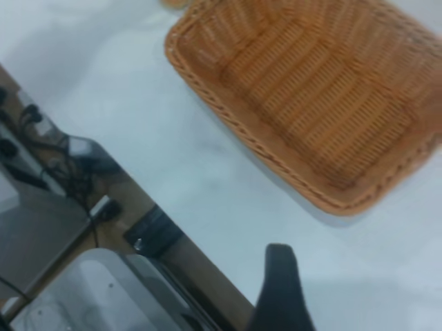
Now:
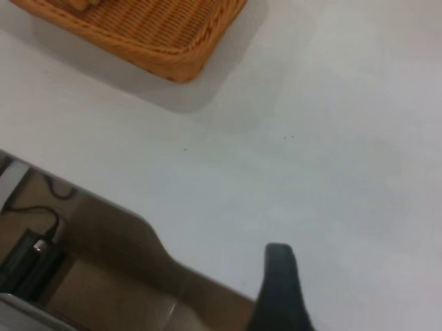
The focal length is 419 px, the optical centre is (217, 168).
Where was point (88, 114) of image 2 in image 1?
[242, 201]
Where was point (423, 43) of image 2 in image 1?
out of view
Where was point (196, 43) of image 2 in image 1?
[360, 200]
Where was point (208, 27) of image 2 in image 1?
[379, 184]
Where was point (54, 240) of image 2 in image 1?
hidden
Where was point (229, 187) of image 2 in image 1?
[355, 320]
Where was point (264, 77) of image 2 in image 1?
[427, 210]
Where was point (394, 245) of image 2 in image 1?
out of view
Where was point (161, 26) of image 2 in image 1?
[332, 130]
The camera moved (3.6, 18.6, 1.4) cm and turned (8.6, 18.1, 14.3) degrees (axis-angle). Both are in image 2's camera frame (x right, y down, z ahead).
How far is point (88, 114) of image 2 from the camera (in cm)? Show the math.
Match in image 1: (242, 201)
Lens distortion: small
Without the rotation = (242, 201) rotated by (-8.6, -18.1, -14.3) degrees = (124, 277)
Parallax in y = 277 - 114 = 163 px
Pixels from centre = 277 - 168 = 109 px
Depth = (focal length * move down - pixels from centre * move ahead) / parallax = (419 * 18.6 - 109 * 1.4) / 163 = (7793.4 - 152.6) / 163 = 7640.8 / 163 = 46.9 cm
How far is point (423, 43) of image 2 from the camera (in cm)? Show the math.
Match in image 1: out of view, so can't triangulate
Estimated depth: about 51.2 cm
